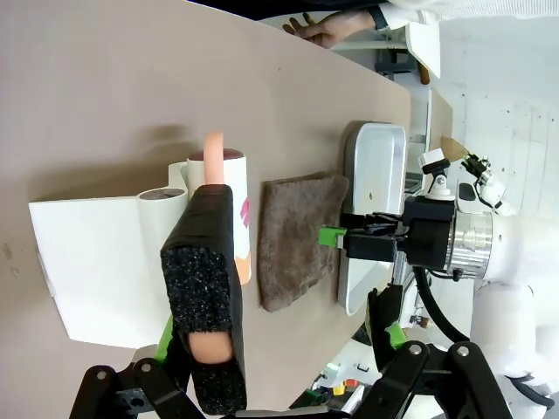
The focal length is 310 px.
Hey, which is nearer the camera, the surface at x=70, y=282 or the surface at x=118, y=349? The surface at x=70, y=282
distance camera the surface at x=504, y=81 Roughly 249.0 centimeters
please estimate depth for the surface at x=417, y=362 Roughly 8.7 centimeters
which is deeper the surface at x=263, y=345 or the surface at x=385, y=108 The surface at x=385, y=108
The surface at x=305, y=231 is how far from the camera? Roughly 40.8 centimeters
How much distance lies between the surface at x=504, y=81 and the surface at x=385, y=108, point to point? Roughly 306.0 centimeters
